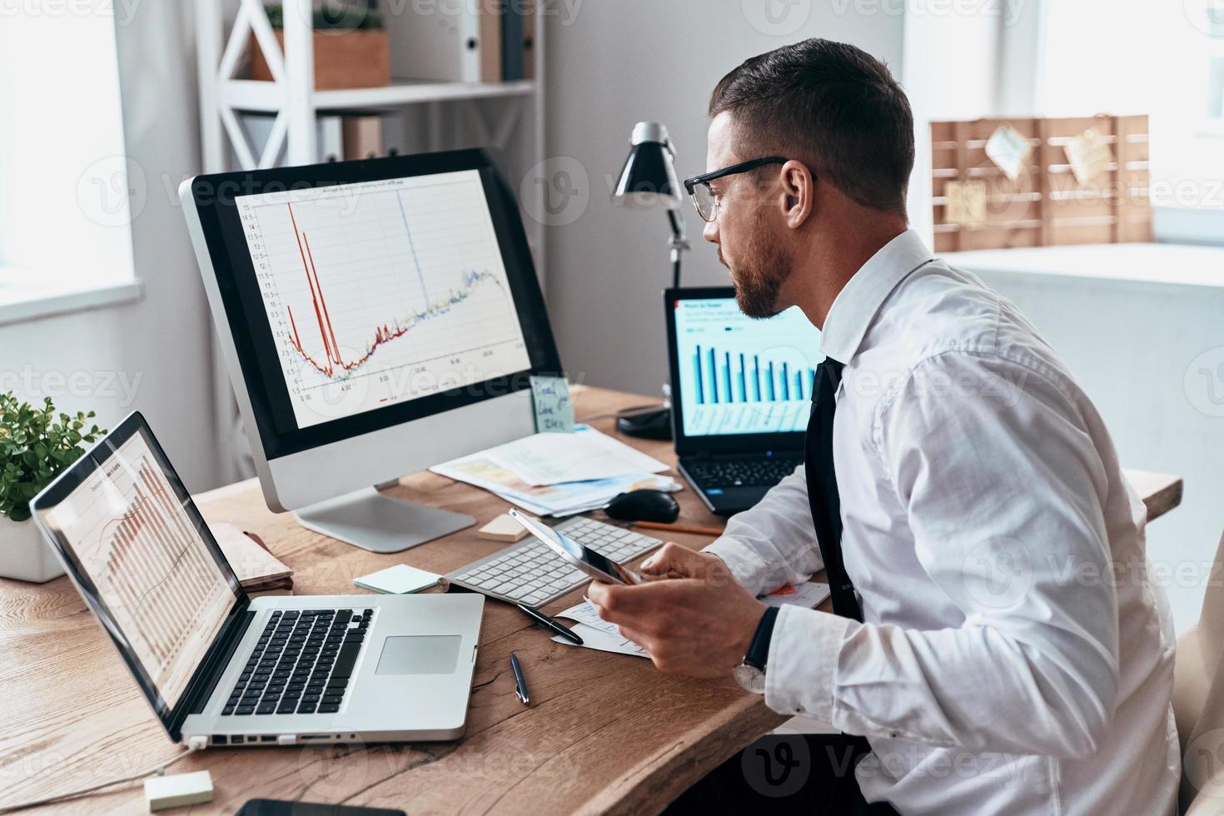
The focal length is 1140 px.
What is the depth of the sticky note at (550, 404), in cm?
164.4
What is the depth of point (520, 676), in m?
1.09
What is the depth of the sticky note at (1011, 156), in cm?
253.7
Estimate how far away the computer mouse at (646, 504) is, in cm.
154.4
